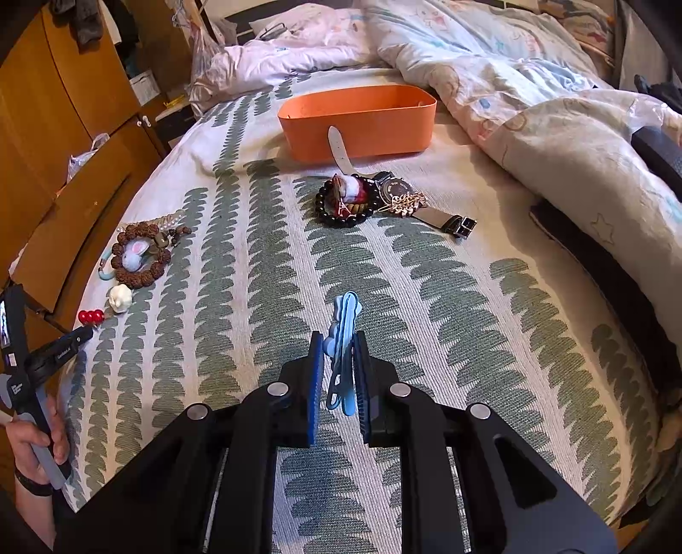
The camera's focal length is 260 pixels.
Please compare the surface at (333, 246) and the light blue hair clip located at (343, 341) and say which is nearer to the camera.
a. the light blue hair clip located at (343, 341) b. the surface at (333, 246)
a.
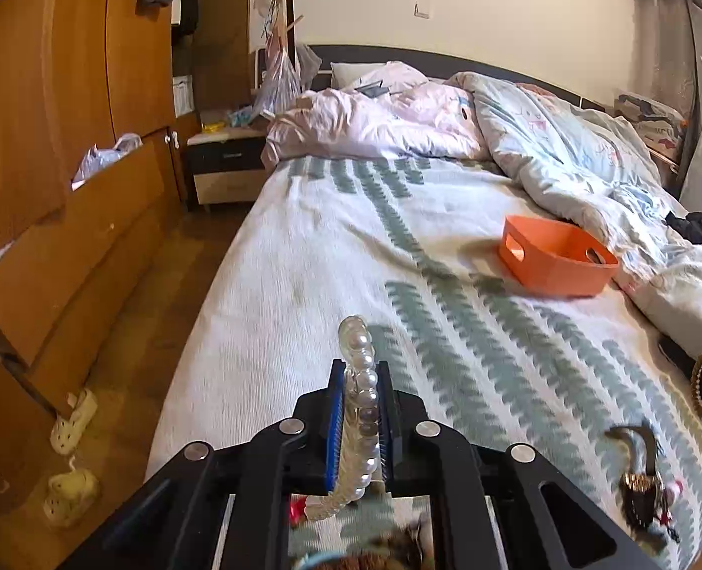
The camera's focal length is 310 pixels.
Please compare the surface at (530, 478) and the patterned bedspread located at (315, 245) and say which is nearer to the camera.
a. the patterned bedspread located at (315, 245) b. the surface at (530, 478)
b.
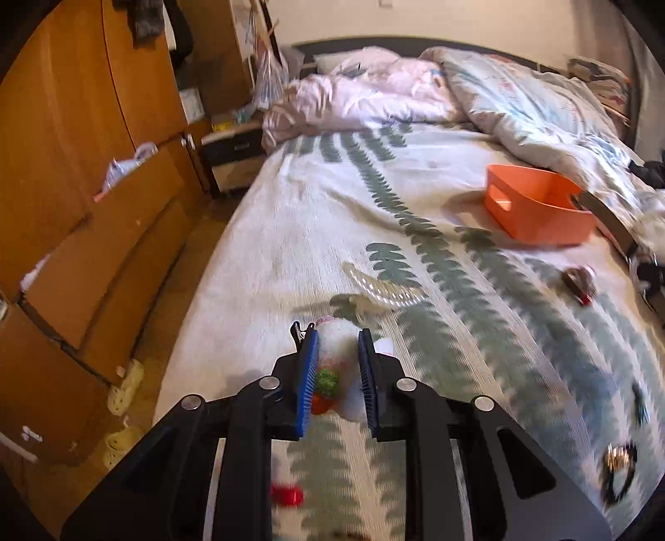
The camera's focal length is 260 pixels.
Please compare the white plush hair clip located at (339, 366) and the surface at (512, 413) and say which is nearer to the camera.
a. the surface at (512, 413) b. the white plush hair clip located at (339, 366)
b.
